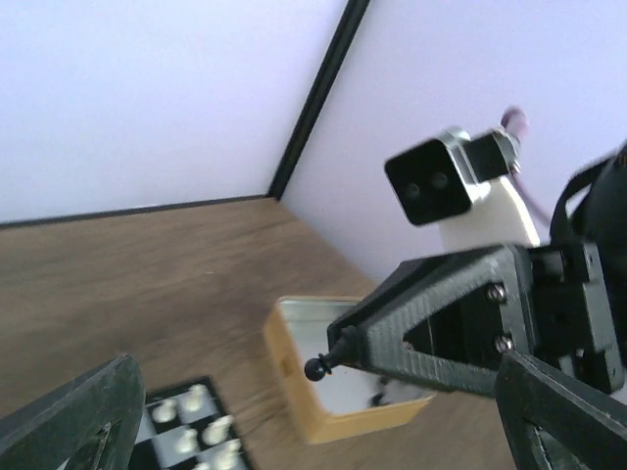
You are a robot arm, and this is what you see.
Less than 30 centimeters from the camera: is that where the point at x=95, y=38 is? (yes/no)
no
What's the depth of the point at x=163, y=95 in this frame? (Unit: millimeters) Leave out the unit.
589
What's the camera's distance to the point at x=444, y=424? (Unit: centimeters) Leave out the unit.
54
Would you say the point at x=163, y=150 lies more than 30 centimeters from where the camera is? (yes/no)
yes
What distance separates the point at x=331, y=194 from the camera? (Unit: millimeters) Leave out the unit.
875
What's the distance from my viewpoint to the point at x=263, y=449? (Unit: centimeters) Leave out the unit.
40
